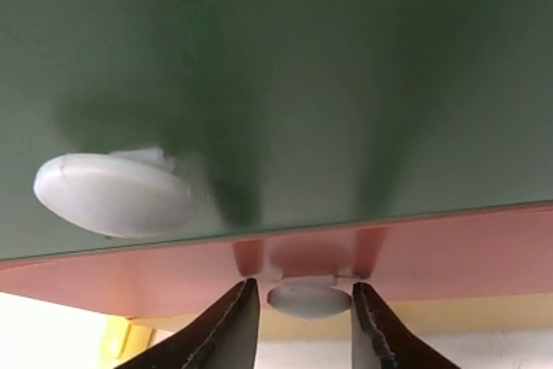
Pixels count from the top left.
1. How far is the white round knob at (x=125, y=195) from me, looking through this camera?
2.8 inches or so.
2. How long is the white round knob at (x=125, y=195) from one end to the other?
0.8 inches, roughly.
